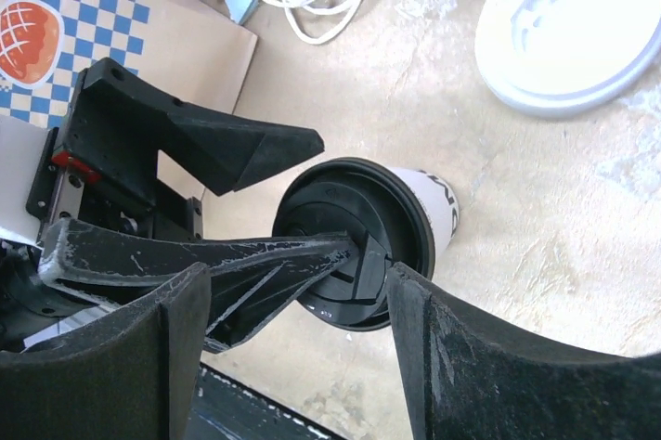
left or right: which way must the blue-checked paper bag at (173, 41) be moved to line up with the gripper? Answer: Right
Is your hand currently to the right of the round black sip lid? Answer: No
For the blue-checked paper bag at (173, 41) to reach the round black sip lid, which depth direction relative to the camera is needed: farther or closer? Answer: Closer
